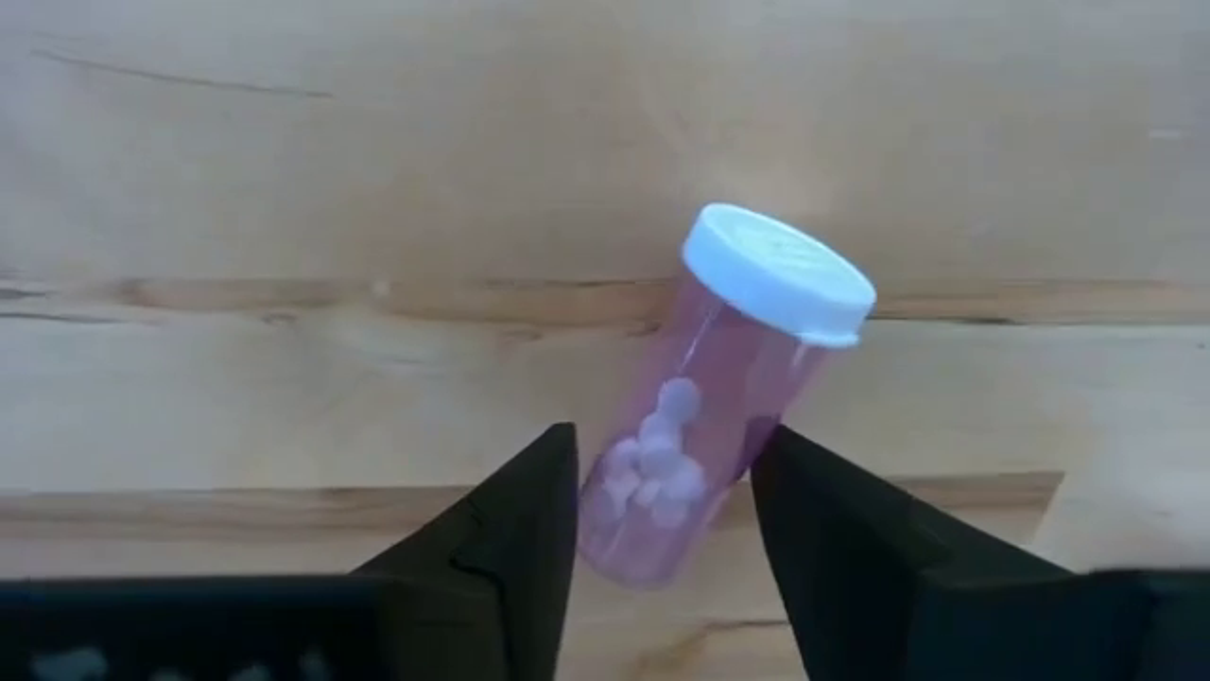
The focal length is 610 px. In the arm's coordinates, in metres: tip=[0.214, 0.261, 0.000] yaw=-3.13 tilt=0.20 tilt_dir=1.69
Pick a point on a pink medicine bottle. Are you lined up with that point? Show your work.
Pink medicine bottle: at (704, 409)
Spot straight below the gripper: (674, 445)
Error right in the picture: about 0.004 m
Error up in the picture: about 0.014 m
Picture right, in the arm's axes = (cos(yaw), sin(yaw)) = (cos(-3.13), sin(-3.13)) = (-1.000, -0.012)
Picture up, in the arm's axes = (-sin(yaw), cos(yaw)) = (0.012, -1.000)
Move = error right * picture right + error up * picture up = 0.004 * (-1.000, -0.012) + 0.014 * (0.012, -1.000) = (-0.004, -0.014) m
Goal = tip + move = (0.214, 0.261) + (-0.004, -0.014) = (0.210, 0.247) m
Distance to move = sqrt((-0.004)^2 + (-0.014)^2) = 0.015 m
Lined up (within 0.02 m)? 0.015 < 0.02, so yes
